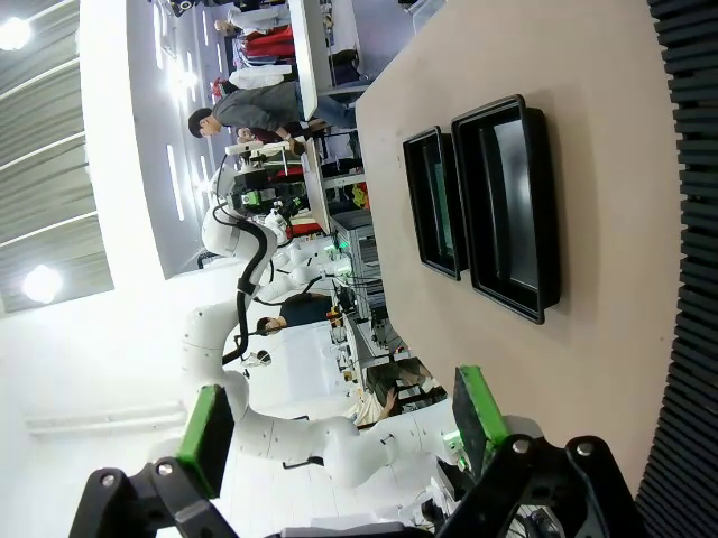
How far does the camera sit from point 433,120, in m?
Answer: approx. 0.52 m
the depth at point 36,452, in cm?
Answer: approx. 386 cm
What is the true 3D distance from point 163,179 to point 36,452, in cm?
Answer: approx. 413 cm
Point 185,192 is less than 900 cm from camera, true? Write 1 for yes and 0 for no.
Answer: 1
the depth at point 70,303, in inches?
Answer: approx. 157 in
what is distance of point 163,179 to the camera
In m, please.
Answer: approx. 4.46 m
